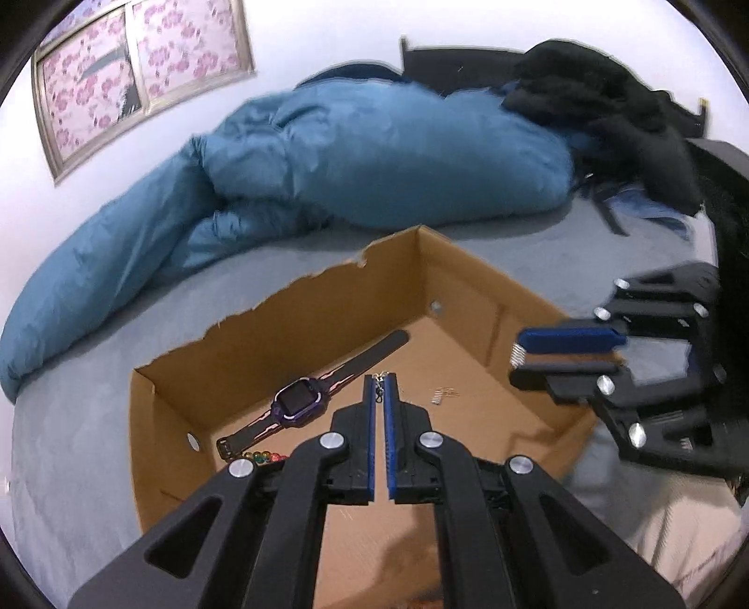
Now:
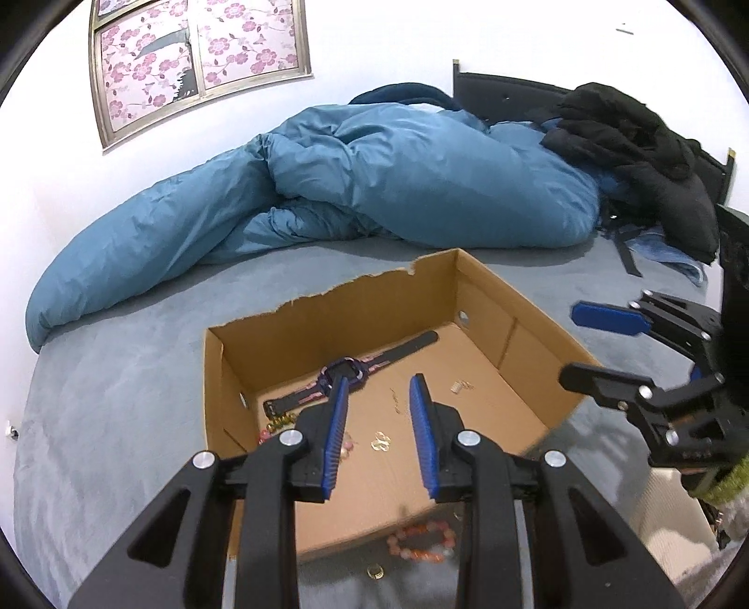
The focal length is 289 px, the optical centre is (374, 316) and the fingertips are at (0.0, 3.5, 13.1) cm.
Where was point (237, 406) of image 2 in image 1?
[183, 452]
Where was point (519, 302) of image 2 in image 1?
[499, 281]
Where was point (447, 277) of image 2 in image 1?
[410, 262]
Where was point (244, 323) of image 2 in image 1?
[171, 356]
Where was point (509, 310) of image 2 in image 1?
[488, 292]
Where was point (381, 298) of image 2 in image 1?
[329, 300]
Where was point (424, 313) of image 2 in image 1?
[388, 310]
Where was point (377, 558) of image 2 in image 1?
out of view
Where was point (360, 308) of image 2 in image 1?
[306, 317]
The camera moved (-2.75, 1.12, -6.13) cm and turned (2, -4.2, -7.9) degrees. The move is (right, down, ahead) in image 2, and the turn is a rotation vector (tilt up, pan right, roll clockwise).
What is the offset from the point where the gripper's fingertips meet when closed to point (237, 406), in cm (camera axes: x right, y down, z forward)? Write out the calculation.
Match in image 1: (183, 452)
Lens distortion: too large to triangulate
Estimated depth ≈ 25.4 cm
Right of the camera ≈ -13.6 cm
Down from the camera ≈ 9.0 cm
Offset = (right, down, depth) − fingertips = (-13.6, 9.0, 25.4) − (0.0, 3.5, 13.1) = (-13.6, 5.5, 12.3) cm
Is that point where the fingertips would close? no
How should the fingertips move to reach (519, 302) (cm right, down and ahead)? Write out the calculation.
Match in image 1: (499, 281)
Lens distortion: too large to triangulate
Estimated depth ≈ 25.5 cm
Right of the camera ≈ 14.1 cm
Down from the camera ≈ -1.3 cm
Offset = (right, down, depth) − fingertips = (14.1, -1.3, 25.5) − (0.0, 3.5, 13.1) = (14.1, -4.8, 12.4) cm
Is that point where the fingertips would close? no
